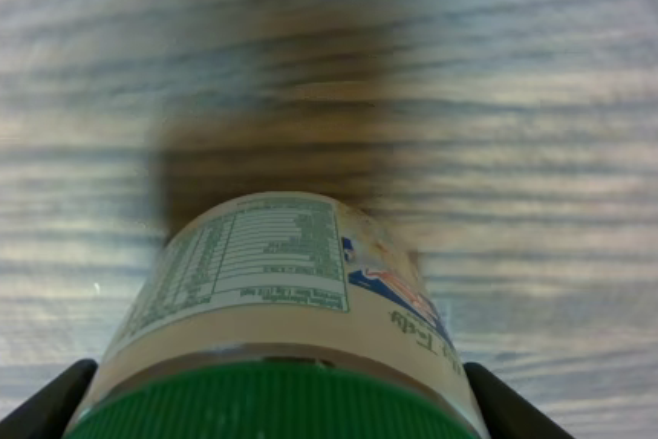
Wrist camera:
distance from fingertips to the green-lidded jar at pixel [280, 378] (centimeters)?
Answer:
3.8 cm
